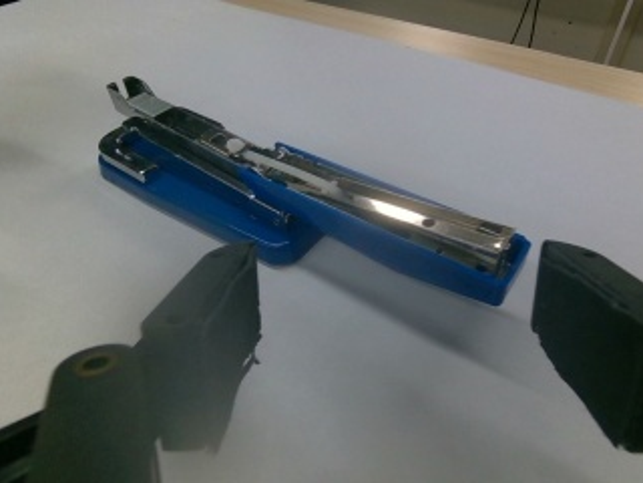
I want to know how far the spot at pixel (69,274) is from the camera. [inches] 7.6
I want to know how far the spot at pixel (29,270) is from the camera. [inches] 7.7
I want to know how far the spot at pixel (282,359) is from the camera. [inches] 6.1
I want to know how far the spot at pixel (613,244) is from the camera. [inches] 7.0
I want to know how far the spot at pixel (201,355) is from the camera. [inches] 2.8
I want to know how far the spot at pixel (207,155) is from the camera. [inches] 7.8
